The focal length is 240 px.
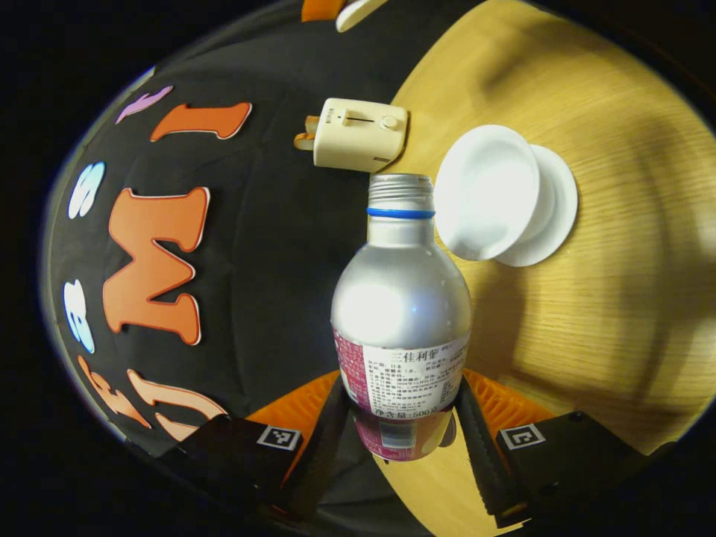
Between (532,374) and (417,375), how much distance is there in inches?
4.21

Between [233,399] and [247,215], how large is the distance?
48.0 cm

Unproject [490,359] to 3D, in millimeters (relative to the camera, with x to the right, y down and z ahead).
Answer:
(104, 85, 157)

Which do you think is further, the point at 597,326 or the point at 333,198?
the point at 333,198

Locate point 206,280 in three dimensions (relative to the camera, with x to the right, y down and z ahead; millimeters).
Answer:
(-331, 25, 440)

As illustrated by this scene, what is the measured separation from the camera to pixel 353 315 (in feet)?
0.273

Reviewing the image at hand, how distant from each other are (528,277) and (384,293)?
120 mm

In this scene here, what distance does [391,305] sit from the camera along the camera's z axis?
7.7 centimetres

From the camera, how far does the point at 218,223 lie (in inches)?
18.20

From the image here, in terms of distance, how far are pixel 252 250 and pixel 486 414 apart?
1.684 ft

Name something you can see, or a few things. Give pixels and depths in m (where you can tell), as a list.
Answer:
- water bottle [401,298]
- open teacup [486,192]
- wooden table [630,298]
- toaster [358,134]: 0.365 m

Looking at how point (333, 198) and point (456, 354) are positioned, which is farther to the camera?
point (333, 198)

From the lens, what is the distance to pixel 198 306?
16.74 inches

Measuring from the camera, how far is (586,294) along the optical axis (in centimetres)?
8.7

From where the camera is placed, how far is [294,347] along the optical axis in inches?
19.36

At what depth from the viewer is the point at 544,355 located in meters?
0.109

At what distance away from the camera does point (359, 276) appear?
86 millimetres

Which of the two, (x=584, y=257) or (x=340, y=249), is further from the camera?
(x=340, y=249)
